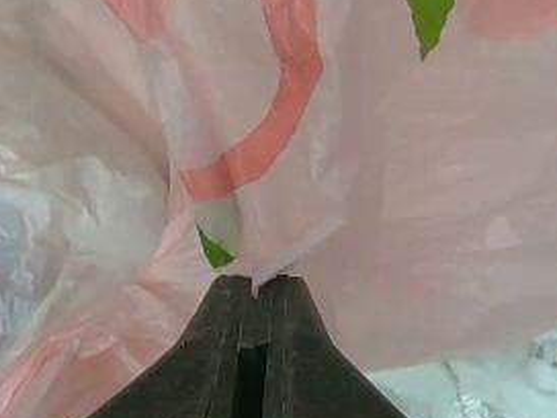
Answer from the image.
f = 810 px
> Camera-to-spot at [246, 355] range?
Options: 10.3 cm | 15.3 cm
10.3 cm
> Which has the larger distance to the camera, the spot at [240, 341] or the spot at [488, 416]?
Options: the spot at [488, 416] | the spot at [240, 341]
the spot at [488, 416]
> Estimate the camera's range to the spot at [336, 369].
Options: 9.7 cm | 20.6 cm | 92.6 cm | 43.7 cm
9.7 cm
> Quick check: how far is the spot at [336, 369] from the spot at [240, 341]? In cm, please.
1.7 cm.
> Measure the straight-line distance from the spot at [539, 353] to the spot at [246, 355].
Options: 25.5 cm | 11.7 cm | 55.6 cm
25.5 cm
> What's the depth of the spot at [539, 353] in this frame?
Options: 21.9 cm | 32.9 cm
32.9 cm
